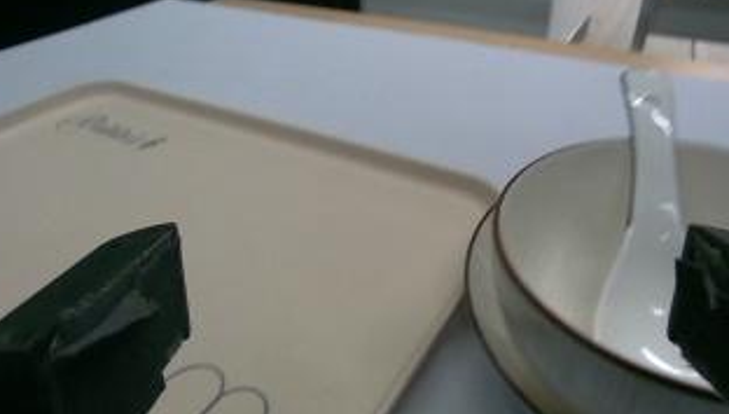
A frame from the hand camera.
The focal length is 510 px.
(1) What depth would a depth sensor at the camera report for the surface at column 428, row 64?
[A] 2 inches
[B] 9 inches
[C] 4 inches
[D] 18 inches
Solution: [D] 18 inches
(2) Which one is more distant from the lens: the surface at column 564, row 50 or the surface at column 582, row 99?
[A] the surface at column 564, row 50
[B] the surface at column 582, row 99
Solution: [A] the surface at column 564, row 50
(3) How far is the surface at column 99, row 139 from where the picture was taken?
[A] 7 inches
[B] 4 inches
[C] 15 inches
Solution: [C] 15 inches
